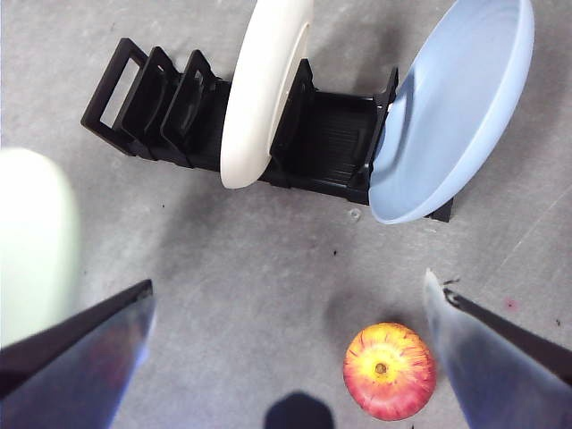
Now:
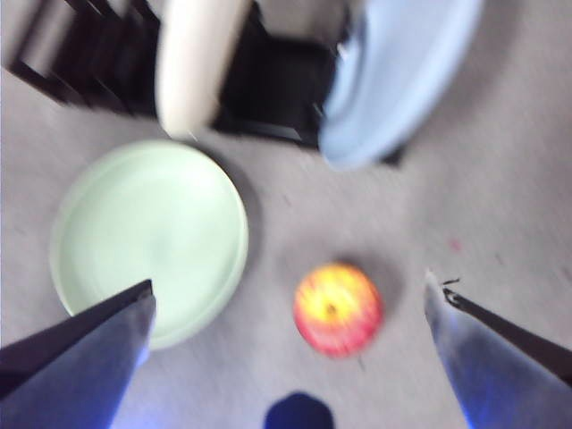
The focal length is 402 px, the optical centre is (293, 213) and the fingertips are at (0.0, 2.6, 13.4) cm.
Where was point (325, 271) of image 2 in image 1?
[375, 328]
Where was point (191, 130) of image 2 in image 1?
[246, 180]
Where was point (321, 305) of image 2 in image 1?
[370, 363]
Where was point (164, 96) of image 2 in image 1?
[222, 149]
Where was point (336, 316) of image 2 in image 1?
[386, 375]
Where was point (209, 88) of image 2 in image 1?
[265, 145]
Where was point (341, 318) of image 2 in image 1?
[392, 378]
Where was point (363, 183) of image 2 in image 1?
[412, 238]
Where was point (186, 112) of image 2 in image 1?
[242, 163]
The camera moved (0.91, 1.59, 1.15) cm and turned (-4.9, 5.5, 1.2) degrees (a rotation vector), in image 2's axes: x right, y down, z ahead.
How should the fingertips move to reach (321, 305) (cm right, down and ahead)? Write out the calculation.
In image 1: (370, 363)
Lens distortion: small
Without the rotation = (370, 363) rotated by (4.9, -5.5, -1.2) degrees = (332, 322)
Disparity in y = 322 − 305 = 17 px
Pixels from centre = 322 − 213 = 109 px
Depth = (focal length × move down − pixels from centre × move ahead) ÷ disparity = (402 × 1.59 − 109 × 1.15) ÷ 17 = (639.18 − 125.35) ÷ 17 = 513.83 ÷ 17 = 30.2 cm
Right of the camera = (x − centre x) × depth ÷ focal length = (321 − 293) × 30.2 ÷ 402 = 2.1 cm
Down from the camera = (y − centre y) × depth ÷ focal length = (305 − 213) × 30.2 ÷ 402 = 6.9 cm
From the fingertips = (right, down, depth) − fingertips = (2.1, 6.9, 30.2) − (0.0, 2.6, 13.4) = (2.1, 4.3, 16.8) cm
Between the fingers? no
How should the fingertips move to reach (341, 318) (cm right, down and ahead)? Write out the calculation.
In image 1: (392, 378)
Lens distortion: small
Without the rotation = (392, 378) rotated by (4.9, -5.5, -1.2) degrees = (352, 335)
Disparity in y = 335 − 318 = 17 px
Pixels from centre = 335 − 213 = 122 px
Depth = (focal length × move down − pixels from centre × move ahead) ÷ disparity = (402 × 1.59 − 122 × 1.15) ÷ 17 = (639.18 − 140.3) ÷ 17 = 498.88 ÷ 17 = 29.3 cm
Right of the camera = (x − centre x) × depth ÷ focal length = (341 − 293) × 29.3 ÷ 402 = 3.5 cm
Down from the camera = (y − centre y) × depth ÷ focal length = (318 − 213) × 29.3 ÷ 402 = 7.7 cm
From the fingertips = (right, down, depth) − fingertips = (3.5, 7.7, 29.3) − (0.0, 2.6, 13.4) = (3.5, 5.1, 15.9) cm
Between the fingers? no
